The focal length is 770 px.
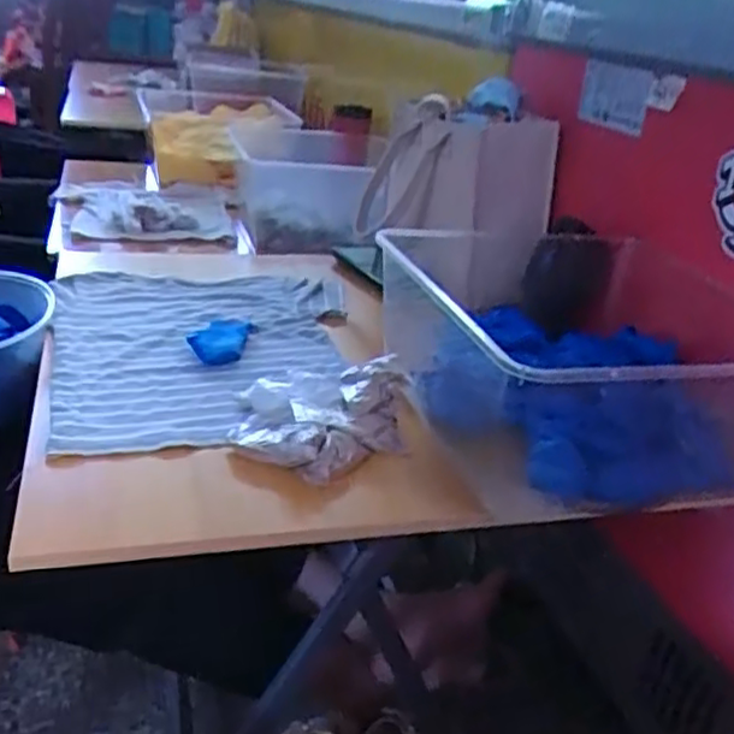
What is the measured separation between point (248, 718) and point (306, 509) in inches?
16.60

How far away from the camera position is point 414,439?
719mm

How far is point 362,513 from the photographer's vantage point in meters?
0.58

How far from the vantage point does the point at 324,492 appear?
0.60 meters

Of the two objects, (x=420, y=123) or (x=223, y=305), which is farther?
(x=420, y=123)

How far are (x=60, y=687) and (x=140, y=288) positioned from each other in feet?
1.78

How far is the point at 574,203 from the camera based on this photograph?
1185 millimetres

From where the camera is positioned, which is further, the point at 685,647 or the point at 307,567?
the point at 685,647

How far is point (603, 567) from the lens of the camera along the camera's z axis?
3.776 feet

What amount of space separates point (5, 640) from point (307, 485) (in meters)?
0.70

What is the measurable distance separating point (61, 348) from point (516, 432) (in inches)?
17.85

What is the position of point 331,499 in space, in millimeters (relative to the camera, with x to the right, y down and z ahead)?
(-27, 102, 595)

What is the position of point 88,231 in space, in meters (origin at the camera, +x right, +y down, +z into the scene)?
(-0.504, -0.245, 1.398)

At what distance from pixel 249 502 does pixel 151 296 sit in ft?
1.45

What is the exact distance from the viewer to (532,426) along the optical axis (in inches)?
27.54

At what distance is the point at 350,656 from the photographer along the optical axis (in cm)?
98.1

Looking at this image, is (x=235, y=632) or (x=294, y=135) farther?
(x=294, y=135)

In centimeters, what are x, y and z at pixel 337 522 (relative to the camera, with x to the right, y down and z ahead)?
(-2.2, 11.5, 56.9)

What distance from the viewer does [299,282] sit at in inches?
41.45

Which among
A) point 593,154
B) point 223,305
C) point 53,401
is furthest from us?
point 593,154

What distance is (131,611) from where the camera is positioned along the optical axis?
79.4 centimetres

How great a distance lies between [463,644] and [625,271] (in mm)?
569

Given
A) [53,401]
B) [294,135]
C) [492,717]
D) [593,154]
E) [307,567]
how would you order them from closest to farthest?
[53,401]
[307,567]
[492,717]
[593,154]
[294,135]
